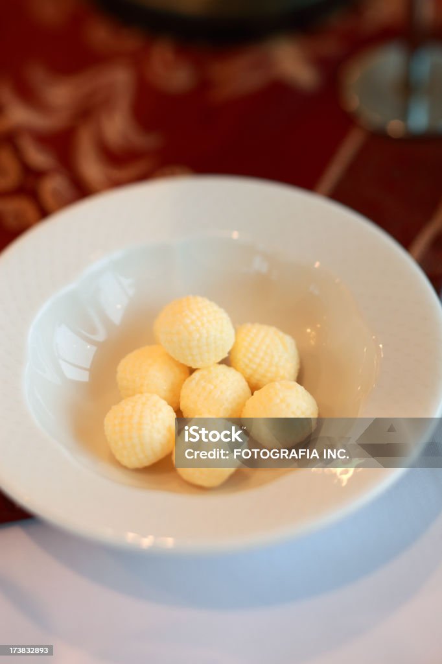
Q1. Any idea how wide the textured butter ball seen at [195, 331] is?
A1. I'd estimate 2.4 centimetres.

